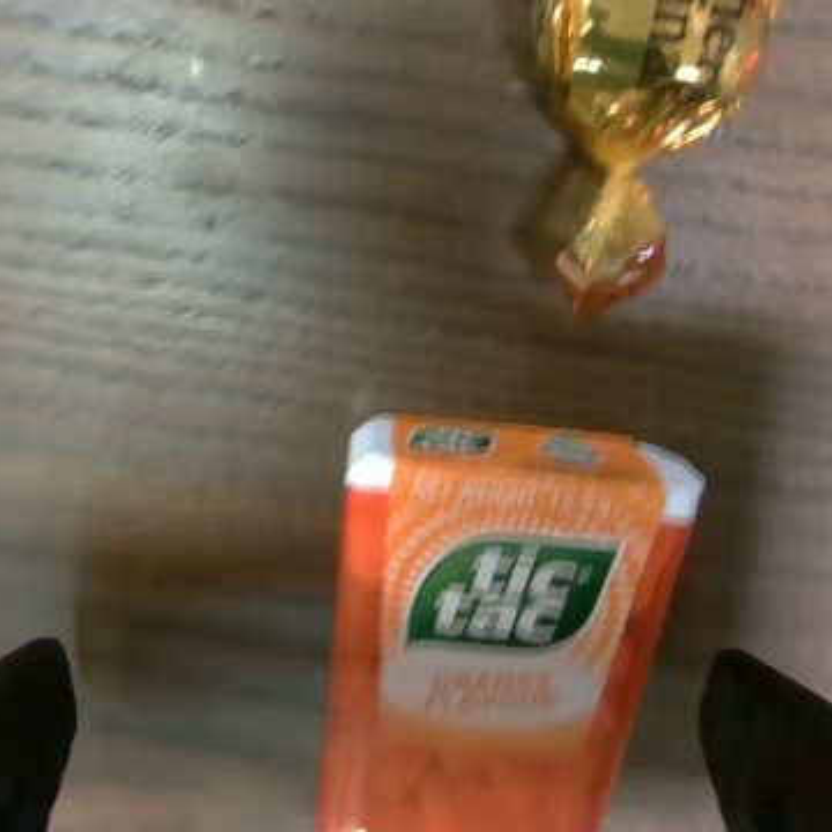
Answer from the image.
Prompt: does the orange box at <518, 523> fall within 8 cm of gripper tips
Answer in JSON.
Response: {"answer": true}

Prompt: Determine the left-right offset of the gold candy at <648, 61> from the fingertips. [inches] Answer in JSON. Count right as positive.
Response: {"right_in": 1.0}

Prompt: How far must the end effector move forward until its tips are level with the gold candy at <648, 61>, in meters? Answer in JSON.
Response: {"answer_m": 0.008}

